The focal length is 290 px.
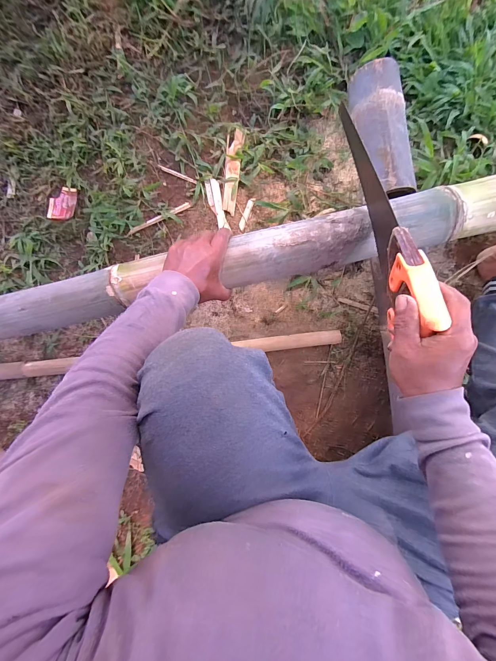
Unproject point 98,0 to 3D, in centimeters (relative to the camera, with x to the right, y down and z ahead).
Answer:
(-42.8, -94.2, 82.0)

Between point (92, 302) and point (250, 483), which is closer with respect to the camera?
point (250, 483)

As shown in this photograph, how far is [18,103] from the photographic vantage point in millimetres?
823

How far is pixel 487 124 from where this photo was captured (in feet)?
2.110

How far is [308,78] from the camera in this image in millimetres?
711

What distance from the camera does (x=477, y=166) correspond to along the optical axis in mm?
617

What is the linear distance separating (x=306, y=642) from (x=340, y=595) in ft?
0.158

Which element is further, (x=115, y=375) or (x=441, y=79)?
(x=441, y=79)

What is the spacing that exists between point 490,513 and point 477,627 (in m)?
0.095

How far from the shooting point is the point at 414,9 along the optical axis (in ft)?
2.279

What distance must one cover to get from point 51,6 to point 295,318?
1.146 m

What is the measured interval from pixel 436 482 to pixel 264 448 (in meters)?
0.178

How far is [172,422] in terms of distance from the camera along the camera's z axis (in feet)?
0.876

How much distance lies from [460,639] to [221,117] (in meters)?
0.962

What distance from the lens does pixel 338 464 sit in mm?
451

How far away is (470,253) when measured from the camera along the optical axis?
0.647 metres

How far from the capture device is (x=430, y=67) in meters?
0.657

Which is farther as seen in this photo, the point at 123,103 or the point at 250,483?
the point at 123,103

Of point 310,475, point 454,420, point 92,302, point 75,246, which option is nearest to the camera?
point 454,420

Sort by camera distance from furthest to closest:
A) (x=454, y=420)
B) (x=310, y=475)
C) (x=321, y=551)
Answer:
(x=310, y=475), (x=454, y=420), (x=321, y=551)

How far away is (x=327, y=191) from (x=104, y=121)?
616mm

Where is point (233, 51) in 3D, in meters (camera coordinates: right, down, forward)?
(-0.036, -0.724, 0.745)

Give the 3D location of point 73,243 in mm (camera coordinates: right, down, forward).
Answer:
(-447, -224, 735)
